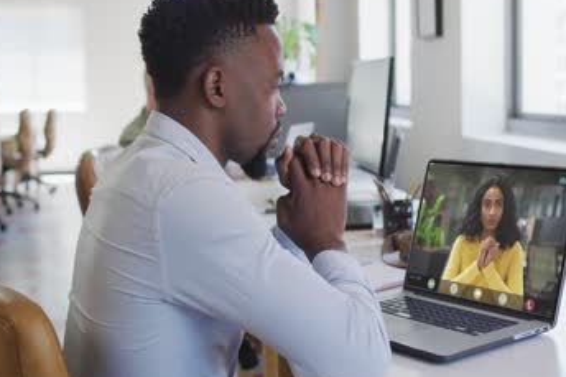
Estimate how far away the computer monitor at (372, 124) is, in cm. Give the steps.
Endpoints: (380, 58), (376, 176)
Real size ≈ 37.5 cm
Apparent size = √((380 − 376)² + (176 − 58)²) = 118 px
Focal length ≈ 910 px
Distance from the camera = focal length × real size ÷ apparent size = 910 × 37.5 ÷ 118 = 289.2 cm
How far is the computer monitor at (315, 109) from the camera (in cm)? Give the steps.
Endpoints: (282, 117), (347, 117)
Real size ≈ 25.5 cm
Apparent size = 347 − 282 = 65 px
Distance from the camera = focal length × real size ÷ apparent size = 910 × 25.5 ÷ 65 = 357.0 cm
